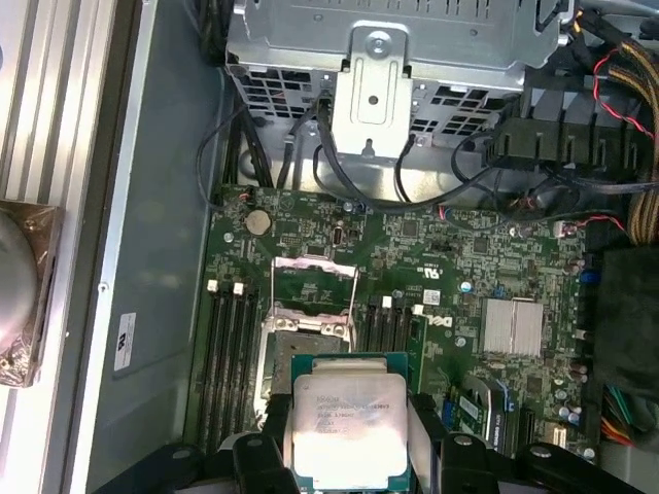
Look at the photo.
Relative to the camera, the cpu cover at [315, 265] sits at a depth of 33 cm.
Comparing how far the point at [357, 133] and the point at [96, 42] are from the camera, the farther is the point at [96, 42].
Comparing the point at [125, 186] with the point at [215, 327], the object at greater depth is the point at [215, 327].
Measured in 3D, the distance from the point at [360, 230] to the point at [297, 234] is 5 cm.
